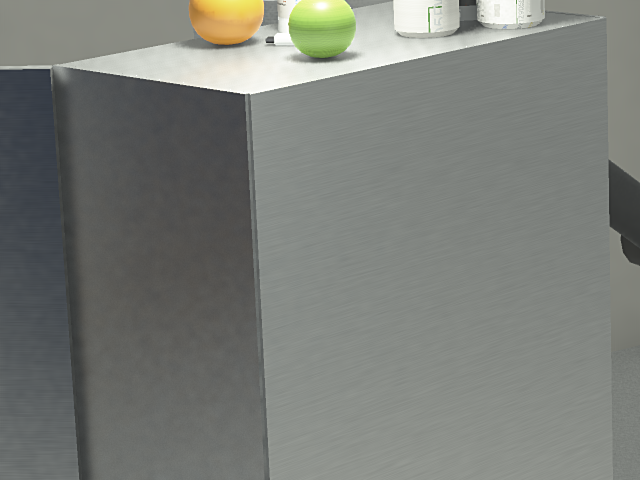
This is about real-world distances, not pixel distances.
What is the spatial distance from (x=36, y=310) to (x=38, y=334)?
24mm

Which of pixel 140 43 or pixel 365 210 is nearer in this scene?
pixel 365 210

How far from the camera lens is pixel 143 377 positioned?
7.405ft

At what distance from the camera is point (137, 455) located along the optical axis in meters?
2.288

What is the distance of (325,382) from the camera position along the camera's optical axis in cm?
219.1

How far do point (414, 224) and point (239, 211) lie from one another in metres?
0.209

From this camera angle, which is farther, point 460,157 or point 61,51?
point 61,51

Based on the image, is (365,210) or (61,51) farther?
(61,51)

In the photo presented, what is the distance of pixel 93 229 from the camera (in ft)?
7.437

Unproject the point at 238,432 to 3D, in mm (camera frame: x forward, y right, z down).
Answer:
(2172, -74, 174)

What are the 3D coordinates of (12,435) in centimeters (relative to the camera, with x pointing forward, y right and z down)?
(234.9, -30.1, 19.2)

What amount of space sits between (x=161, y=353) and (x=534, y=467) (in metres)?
0.430

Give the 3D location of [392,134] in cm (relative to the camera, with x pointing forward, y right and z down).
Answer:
(220.6, 6.7, -9.7)

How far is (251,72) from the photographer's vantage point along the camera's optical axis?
2.179m

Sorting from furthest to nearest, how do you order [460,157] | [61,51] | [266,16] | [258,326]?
[61,51], [266,16], [460,157], [258,326]

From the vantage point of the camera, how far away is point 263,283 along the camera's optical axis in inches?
83.36

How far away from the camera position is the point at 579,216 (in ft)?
7.923

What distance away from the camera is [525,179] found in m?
2.348

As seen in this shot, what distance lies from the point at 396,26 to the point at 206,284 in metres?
0.352

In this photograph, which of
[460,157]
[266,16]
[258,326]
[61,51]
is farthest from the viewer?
[61,51]

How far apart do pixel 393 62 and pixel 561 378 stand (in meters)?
0.422

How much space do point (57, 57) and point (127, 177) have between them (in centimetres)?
335.3

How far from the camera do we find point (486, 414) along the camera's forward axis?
7.735ft
